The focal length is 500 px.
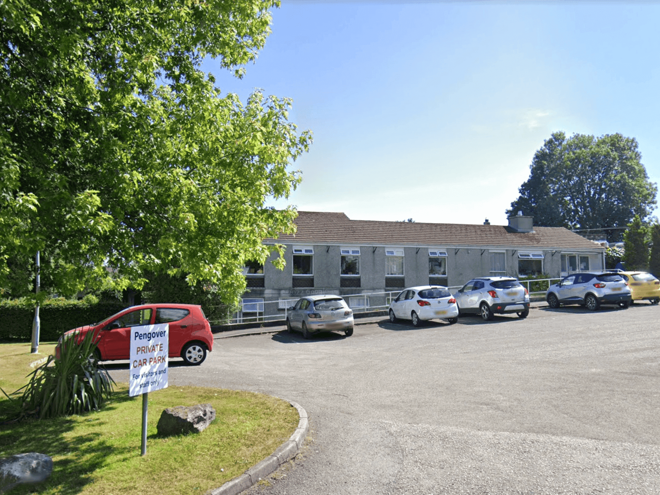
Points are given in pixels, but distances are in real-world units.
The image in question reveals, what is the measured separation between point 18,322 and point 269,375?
48.3 ft

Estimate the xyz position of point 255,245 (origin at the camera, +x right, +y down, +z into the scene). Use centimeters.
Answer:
(-129, -3, 863)

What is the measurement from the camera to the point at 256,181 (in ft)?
29.9

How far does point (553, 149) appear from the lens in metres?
70.1

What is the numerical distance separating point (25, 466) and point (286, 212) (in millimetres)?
6142

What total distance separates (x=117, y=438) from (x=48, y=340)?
16331 millimetres

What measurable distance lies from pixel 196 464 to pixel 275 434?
123cm

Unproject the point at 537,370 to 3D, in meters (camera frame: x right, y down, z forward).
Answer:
(4.27, 2.54, 10.29)

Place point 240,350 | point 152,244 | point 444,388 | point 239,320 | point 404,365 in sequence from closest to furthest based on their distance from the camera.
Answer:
point 152,244 → point 444,388 → point 404,365 → point 240,350 → point 239,320

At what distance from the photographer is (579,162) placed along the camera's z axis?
6628 cm

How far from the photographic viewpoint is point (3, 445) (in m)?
6.62

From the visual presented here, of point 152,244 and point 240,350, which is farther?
point 240,350

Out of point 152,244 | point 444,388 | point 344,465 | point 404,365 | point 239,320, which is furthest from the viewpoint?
point 239,320

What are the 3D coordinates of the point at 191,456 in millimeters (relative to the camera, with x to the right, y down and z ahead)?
(-1641, 2468, 5891)

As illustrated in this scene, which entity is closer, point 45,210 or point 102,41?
point 45,210

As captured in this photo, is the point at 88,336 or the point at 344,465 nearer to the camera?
the point at 344,465

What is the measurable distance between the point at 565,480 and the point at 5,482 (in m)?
5.64

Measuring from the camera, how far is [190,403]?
8.34 meters

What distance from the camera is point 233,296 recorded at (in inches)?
352

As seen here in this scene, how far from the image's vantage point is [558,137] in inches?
2784

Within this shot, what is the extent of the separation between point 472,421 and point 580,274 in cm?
1815

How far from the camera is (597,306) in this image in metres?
21.3

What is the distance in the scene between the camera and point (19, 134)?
7175mm
